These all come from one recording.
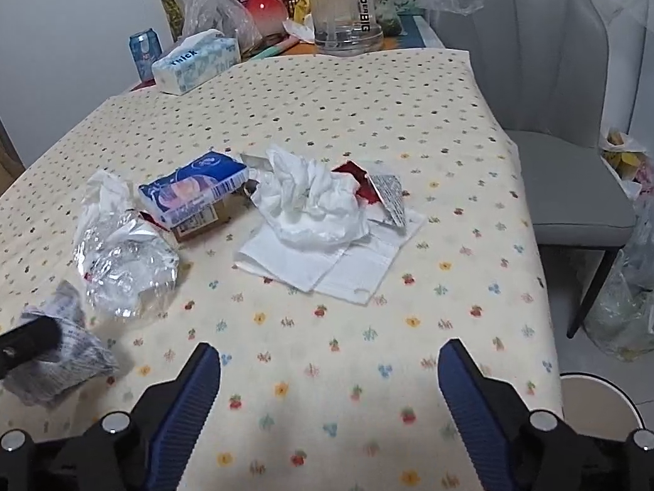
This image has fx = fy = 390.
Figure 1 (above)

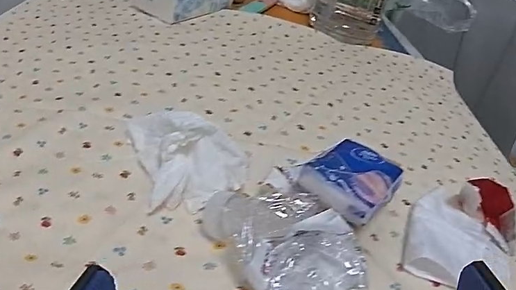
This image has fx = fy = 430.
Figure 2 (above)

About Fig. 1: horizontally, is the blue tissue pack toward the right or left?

left

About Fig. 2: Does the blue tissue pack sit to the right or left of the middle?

right

